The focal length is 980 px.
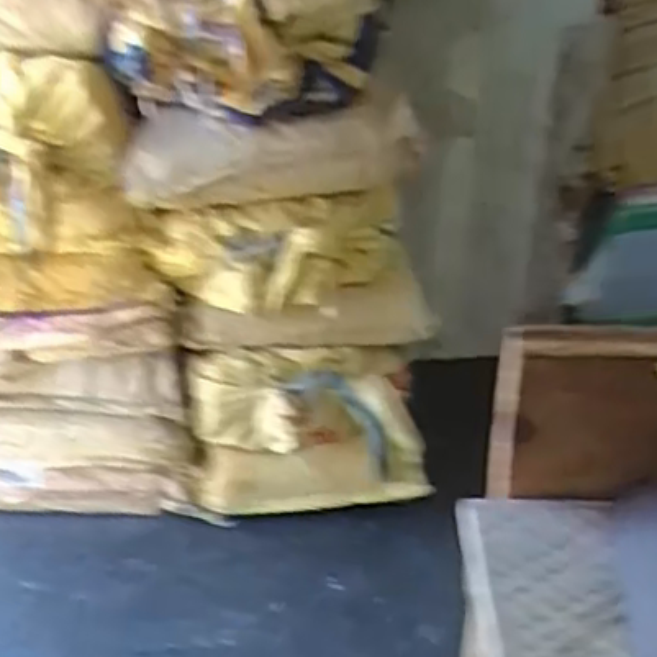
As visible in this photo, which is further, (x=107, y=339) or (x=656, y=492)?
(x=107, y=339)

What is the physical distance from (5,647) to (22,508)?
356 mm

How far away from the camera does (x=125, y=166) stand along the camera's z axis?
154.1 cm

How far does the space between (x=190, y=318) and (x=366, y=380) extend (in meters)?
0.326

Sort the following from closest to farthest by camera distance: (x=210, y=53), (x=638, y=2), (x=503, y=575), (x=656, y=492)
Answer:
(x=503, y=575)
(x=656, y=492)
(x=210, y=53)
(x=638, y=2)

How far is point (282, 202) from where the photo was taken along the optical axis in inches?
62.92

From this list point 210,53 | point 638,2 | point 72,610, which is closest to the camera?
point 210,53

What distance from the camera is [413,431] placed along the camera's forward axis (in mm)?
1697

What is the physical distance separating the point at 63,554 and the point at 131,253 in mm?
559

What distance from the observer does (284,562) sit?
1.679 metres

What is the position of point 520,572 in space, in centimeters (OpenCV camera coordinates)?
(9.3, 11.9, 46.8)

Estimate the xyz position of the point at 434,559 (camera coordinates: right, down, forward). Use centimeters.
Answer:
(18.1, 39.3, 163.5)

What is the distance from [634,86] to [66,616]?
1507 millimetres

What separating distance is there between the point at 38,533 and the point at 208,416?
1.332ft

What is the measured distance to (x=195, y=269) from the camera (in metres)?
1.605

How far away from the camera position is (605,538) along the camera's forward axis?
0.496 metres

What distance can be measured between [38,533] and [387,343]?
28.80 inches

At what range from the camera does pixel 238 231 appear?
162.5 cm

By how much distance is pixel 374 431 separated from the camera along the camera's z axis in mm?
1693

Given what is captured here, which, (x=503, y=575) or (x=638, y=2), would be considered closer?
(x=503, y=575)

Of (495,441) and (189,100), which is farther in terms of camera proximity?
(189,100)

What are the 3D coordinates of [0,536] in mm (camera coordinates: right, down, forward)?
(-603, 383, 1767)

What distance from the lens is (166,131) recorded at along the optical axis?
59.86 inches
